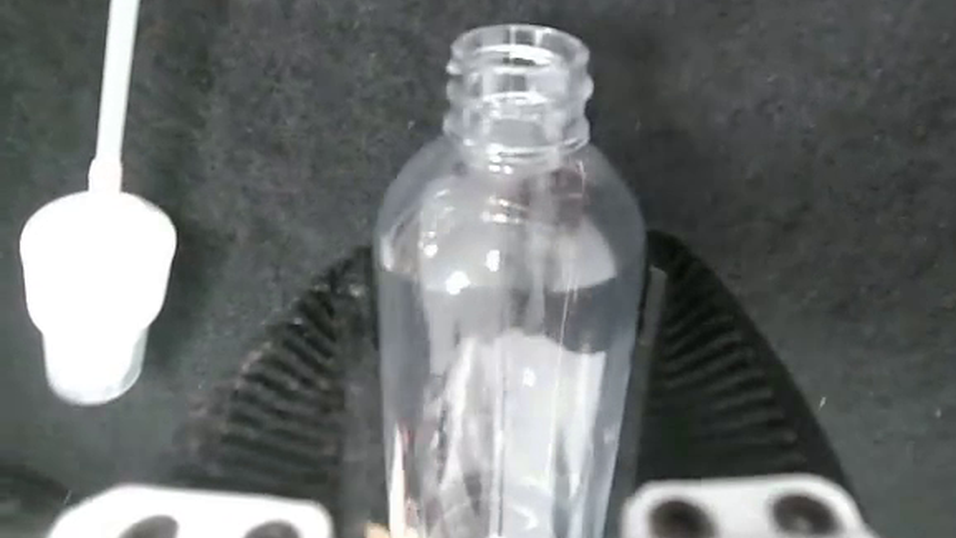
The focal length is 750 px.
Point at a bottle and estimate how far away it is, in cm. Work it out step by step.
Pixel: (508, 235)
Edges: (379, 300), (639, 300)
Apparent span = 639 - 379 = 260 px
True span ≈ 4.1 cm
Distance = focal length * true span / apparent span = 750 * 4.1 / 260 = 11.8 cm
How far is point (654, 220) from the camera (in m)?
0.130
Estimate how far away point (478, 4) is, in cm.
11.2
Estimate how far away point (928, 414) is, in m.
0.150
